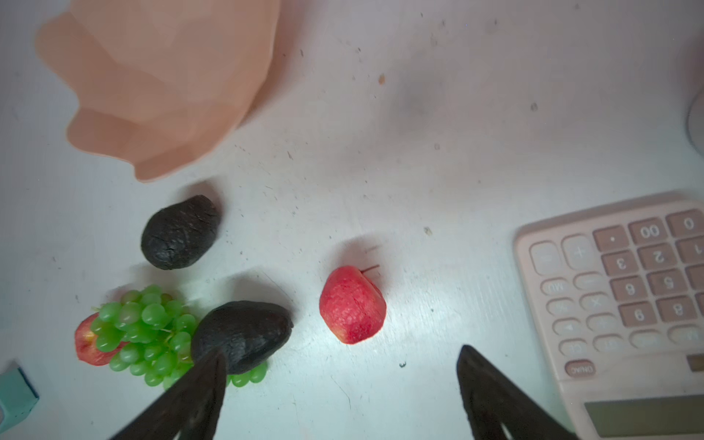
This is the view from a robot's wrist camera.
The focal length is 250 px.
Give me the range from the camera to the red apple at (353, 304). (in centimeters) 19.1 centimeters
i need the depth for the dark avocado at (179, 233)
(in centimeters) 23.3 centimeters
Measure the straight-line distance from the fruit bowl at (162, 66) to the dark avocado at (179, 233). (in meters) 0.181 meters
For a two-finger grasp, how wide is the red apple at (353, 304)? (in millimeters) 54 millimeters
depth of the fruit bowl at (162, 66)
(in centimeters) 27.3 centimeters
